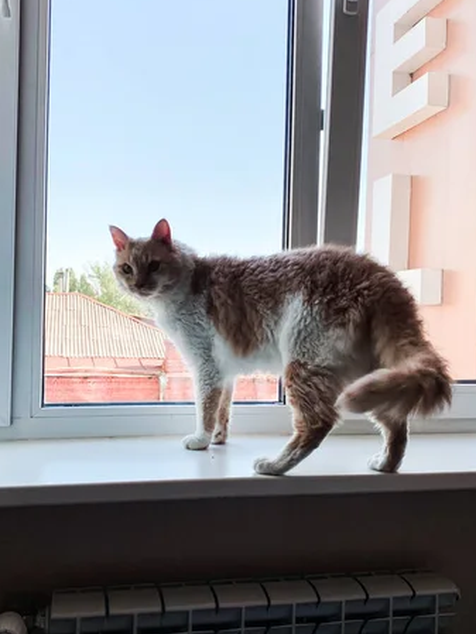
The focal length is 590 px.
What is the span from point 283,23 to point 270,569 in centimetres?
109

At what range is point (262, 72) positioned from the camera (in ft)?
4.12

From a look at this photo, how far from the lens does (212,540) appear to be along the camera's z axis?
1007 millimetres

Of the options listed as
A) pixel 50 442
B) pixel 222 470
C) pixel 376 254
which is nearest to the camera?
pixel 222 470

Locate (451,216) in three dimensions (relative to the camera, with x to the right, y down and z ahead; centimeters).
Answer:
(51, -24, 145)

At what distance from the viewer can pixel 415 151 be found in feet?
4.62

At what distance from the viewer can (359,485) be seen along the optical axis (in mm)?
946

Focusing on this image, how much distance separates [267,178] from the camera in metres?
1.28

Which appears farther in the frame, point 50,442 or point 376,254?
point 376,254

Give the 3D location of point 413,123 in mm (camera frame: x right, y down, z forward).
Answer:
(401, -443, 1383)

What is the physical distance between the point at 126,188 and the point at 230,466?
607 mm

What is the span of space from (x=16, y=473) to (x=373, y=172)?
3.22 feet

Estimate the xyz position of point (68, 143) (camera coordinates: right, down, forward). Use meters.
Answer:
(-0.34, -0.35, 1.18)

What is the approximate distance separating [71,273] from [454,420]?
2.98 ft

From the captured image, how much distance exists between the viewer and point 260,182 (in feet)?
4.20

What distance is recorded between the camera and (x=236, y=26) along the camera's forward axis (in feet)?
4.06

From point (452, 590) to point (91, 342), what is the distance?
81 centimetres

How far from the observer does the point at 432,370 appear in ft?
2.79

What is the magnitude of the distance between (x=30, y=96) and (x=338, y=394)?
2.62ft

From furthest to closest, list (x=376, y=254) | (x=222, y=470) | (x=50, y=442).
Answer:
(x=376, y=254), (x=50, y=442), (x=222, y=470)

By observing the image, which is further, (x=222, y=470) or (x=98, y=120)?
(x=98, y=120)

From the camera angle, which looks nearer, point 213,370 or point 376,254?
point 213,370

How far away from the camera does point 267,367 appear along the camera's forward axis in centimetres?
106
